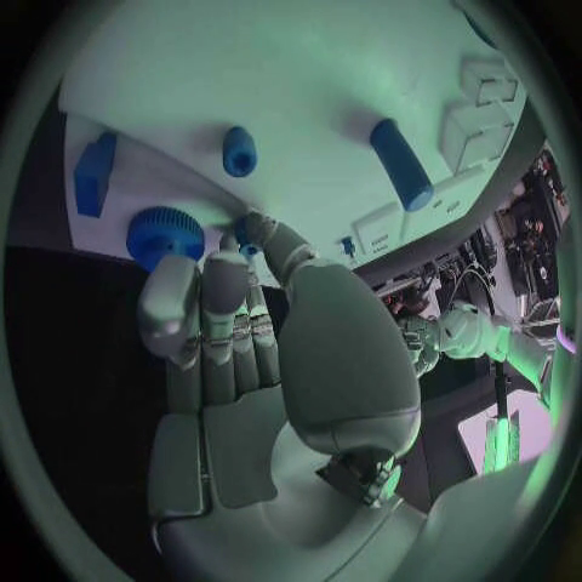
point-to-point distance the longer blue cylinder at (403, 165)–the spot at (341, 246):
156 mm
viewer distance to the spot at (187, 226):
94 mm
depth to the longer blue cylinder at (403, 165):
53 mm
depth at the spot at (306, 188):
94 mm
